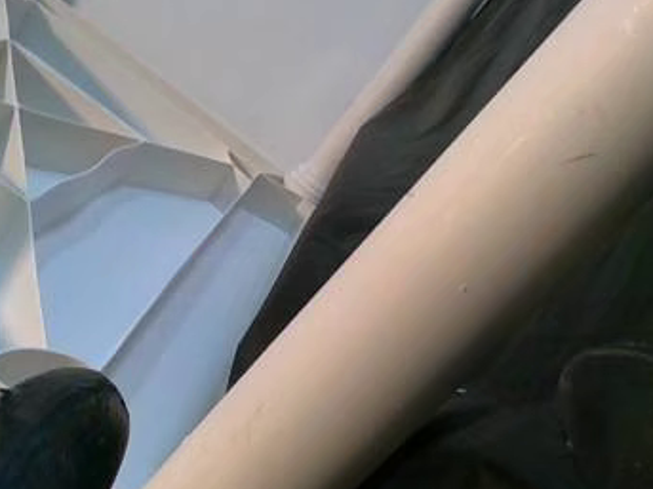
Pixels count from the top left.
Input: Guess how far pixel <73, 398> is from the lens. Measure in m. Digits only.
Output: 0.083
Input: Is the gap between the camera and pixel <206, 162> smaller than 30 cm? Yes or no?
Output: no
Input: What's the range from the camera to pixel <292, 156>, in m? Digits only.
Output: 0.733
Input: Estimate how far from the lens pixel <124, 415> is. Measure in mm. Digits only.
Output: 99
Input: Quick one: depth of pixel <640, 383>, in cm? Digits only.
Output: 8.6
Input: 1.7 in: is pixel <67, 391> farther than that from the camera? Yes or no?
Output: yes
